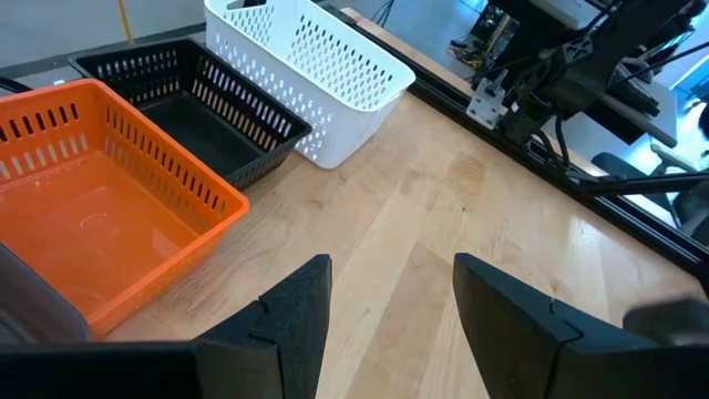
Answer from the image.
- the small orange plastic bin @ (119, 212) from gripper fingertips (centimetres): 23.3
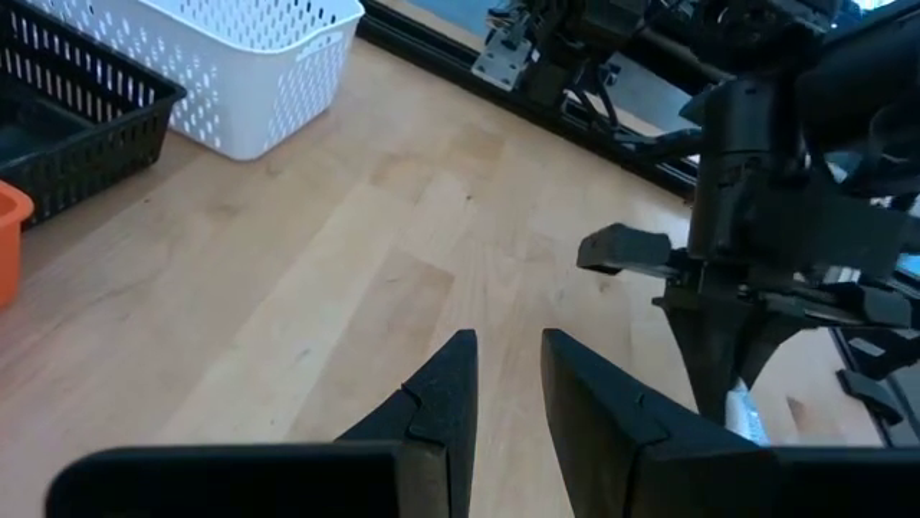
- the small orange plastic bin @ (15, 200) from gripper fingertips (centimetres): 19.8
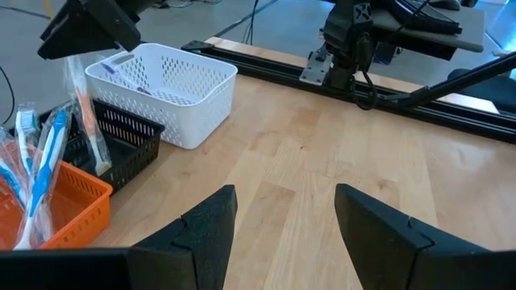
- the toothbrush @ (56, 134) from gripper fingertips (centimetres): 29.3
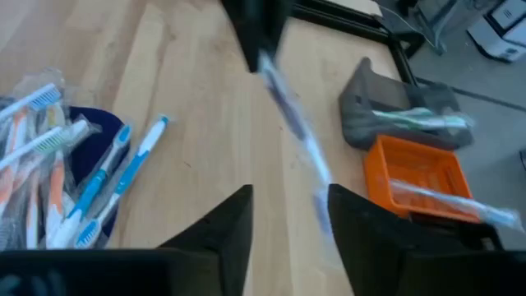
- the toothbrush @ (90, 233) from gripper fingertips (centimetres): 22.9
